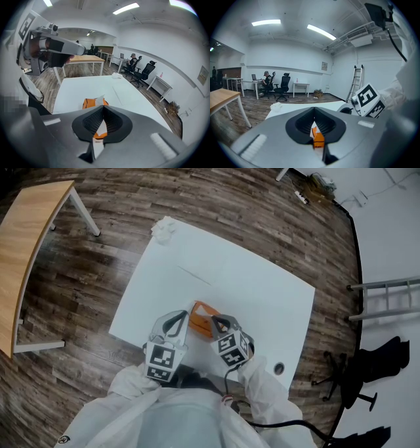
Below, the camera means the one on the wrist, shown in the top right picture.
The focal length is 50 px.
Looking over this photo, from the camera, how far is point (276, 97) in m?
1.78

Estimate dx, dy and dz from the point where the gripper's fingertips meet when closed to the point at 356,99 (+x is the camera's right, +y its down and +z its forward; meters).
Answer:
(0.131, -0.003, 0.019)

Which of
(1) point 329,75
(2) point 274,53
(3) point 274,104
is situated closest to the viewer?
(3) point 274,104

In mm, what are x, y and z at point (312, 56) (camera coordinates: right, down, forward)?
(-44, -1467, 2467)

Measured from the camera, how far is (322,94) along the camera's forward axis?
9.275 feet

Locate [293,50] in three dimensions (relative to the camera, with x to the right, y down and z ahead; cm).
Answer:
(-98.2, -163.4, 204.9)

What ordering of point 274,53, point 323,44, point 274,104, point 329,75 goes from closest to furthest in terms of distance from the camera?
point 274,104 < point 274,53 < point 323,44 < point 329,75

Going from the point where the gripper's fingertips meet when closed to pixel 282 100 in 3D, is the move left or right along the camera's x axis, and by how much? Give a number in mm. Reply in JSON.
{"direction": "left", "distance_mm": 1208}

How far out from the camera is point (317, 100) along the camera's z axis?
7.041ft

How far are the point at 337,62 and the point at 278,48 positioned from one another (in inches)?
126.96

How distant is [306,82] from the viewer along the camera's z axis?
8.672 ft

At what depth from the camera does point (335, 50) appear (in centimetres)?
251.7

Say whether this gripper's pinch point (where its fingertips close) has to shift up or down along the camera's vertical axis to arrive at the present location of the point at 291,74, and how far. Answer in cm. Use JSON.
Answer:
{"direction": "up", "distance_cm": 49.1}

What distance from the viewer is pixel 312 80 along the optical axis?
2.75 metres

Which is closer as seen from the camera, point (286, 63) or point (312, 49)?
point (286, 63)

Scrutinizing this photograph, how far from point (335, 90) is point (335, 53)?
7.496 feet

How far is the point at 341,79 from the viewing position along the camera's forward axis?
237.5cm

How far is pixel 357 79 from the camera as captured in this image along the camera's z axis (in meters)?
1.64

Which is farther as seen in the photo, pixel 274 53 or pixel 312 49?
pixel 312 49

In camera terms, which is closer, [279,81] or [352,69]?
[352,69]

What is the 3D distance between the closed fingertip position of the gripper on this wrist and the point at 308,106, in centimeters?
40.4

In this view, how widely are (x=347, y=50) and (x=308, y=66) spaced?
2213mm

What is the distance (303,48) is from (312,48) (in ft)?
1.68

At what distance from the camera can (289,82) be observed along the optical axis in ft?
7.67

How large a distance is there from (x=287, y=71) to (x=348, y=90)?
9.926ft

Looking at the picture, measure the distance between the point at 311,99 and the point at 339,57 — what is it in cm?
278.3

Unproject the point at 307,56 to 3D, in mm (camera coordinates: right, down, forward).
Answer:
(-330, -1392, 2366)
